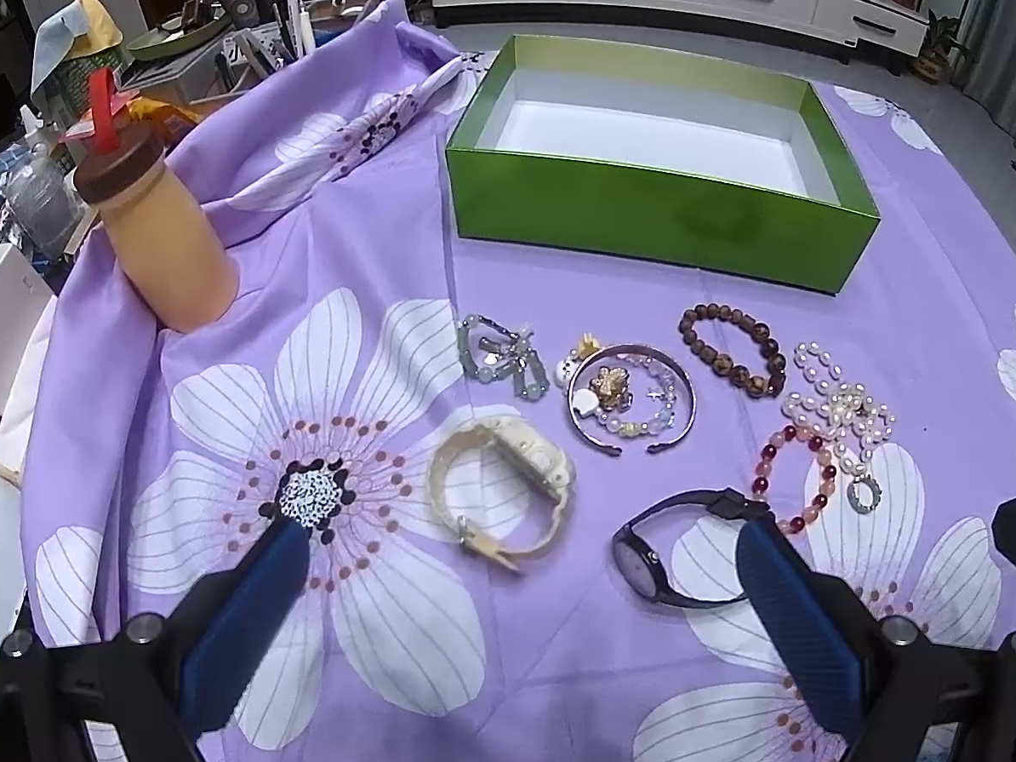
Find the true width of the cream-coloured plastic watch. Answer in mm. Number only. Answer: 70
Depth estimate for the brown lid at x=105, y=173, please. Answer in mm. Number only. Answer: 202
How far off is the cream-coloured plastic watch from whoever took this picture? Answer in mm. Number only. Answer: 219
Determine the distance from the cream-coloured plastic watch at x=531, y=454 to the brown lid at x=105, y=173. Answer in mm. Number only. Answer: 270
